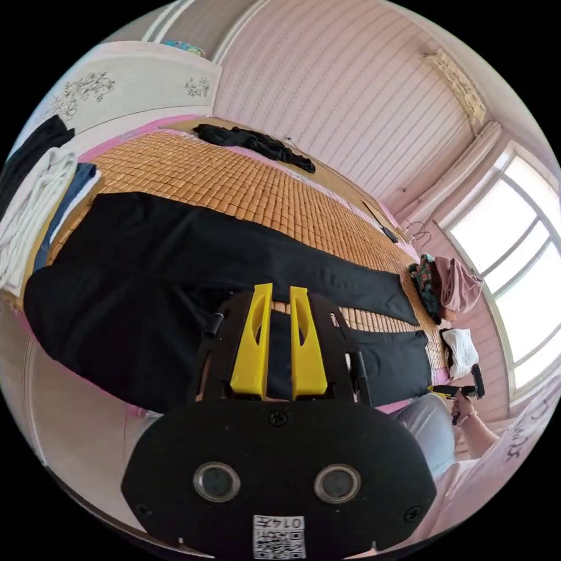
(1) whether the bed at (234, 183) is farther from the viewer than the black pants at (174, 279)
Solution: Yes
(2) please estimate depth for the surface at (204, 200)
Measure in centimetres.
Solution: 45.3 centimetres, roughly.
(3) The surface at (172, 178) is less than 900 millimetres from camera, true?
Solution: Yes
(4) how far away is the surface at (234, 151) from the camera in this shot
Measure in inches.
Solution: Maybe 31.8 inches.
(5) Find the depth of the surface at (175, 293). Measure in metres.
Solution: It's 0.271 metres away.
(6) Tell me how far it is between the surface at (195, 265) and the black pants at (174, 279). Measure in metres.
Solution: Roughly 0.053 metres.
